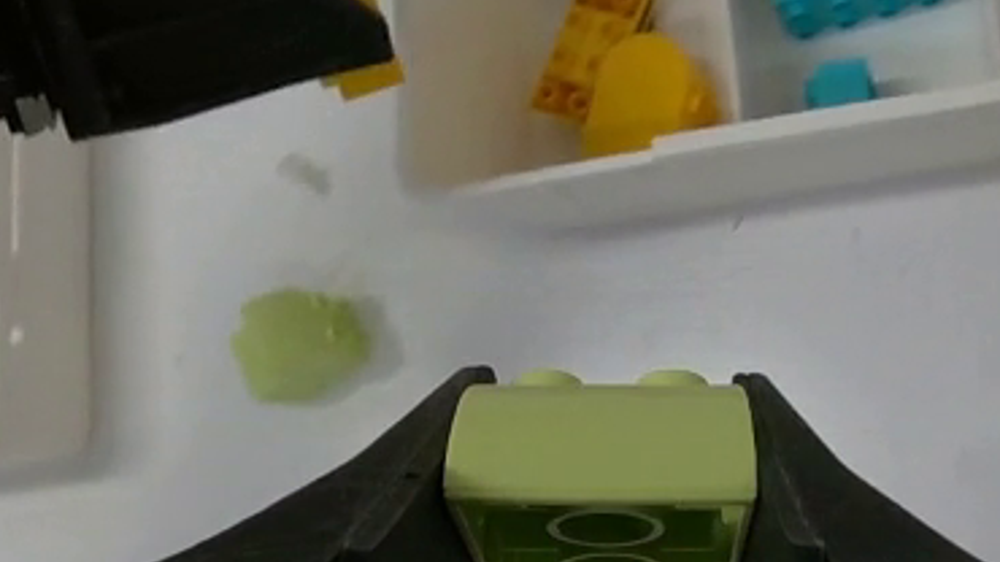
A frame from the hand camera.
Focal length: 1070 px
In the picture, if the rounded lime green lego @ (595, 498) slid a little to the right, would the sideways gap between the rounded lime green lego @ (595, 498) and the lime-green curved plastic brick @ (301, 344) widen?
[A] no [B] yes
B
If a sheet were pulled sideways across the picture so it covered the rounded lime green lego @ (595, 498) before the lime-green curved plastic brick @ (301, 344), which side would it come from, left or right?
[A] right [B] left
A
Imagine walking toward the camera from a point far beyond both objects along its line of sight. Which would you reach second, the lime-green curved plastic brick @ (301, 344) or the rounded lime green lego @ (595, 498)?
[A] the lime-green curved plastic brick [B] the rounded lime green lego
B
